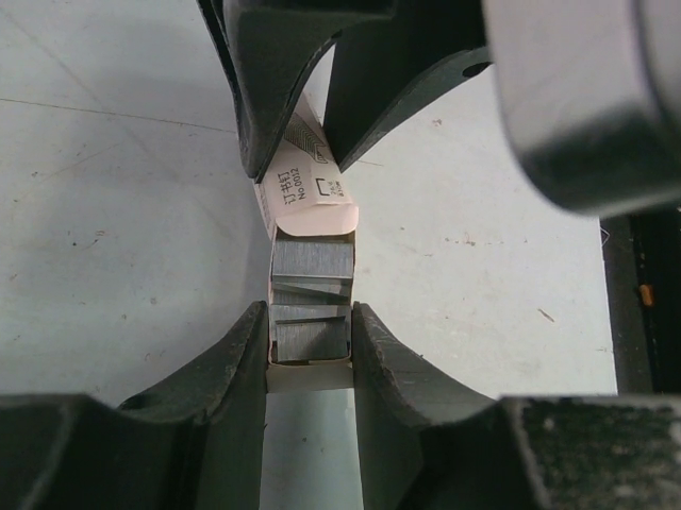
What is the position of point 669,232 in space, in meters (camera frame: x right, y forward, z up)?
(0.139, 0.199, 0.010)

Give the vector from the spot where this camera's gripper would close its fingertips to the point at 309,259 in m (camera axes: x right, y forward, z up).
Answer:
(-0.001, 0.000, 0.017)

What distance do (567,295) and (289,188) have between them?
113mm

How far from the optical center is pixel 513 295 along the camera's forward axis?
6.90 inches

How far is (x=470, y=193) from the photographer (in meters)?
0.19

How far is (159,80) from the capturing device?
0.19 meters

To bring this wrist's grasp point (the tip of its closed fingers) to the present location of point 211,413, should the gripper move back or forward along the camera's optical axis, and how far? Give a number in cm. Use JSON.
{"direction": "back", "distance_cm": 8.6}

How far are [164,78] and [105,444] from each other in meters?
0.19

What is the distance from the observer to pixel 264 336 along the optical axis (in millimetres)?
110

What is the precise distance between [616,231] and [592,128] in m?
0.19

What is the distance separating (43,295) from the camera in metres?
0.15

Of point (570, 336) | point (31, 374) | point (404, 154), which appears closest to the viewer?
point (31, 374)

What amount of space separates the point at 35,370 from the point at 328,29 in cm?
13.7

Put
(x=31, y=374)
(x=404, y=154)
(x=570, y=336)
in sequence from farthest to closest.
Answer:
1. (x=404, y=154)
2. (x=570, y=336)
3. (x=31, y=374)

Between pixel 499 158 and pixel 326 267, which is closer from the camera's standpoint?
pixel 326 267

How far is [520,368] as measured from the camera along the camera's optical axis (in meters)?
0.17

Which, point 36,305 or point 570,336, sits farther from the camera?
point 570,336

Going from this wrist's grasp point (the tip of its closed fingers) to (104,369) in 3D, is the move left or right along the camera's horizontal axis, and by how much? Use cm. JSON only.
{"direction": "left", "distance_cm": 6.7}

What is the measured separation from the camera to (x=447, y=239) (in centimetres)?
18.1

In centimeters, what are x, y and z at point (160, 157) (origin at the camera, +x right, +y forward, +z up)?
(-7.2, 17.8, 3.9)

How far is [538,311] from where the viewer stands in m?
0.17

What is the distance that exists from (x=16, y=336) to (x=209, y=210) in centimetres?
7.7

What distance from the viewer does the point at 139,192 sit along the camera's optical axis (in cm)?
17.1

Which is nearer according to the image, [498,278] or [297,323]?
[297,323]

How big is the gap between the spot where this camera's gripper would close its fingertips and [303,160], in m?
0.05

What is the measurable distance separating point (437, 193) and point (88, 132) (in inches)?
5.65

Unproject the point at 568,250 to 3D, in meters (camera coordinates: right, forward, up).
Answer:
(0.091, 0.187, 0.002)
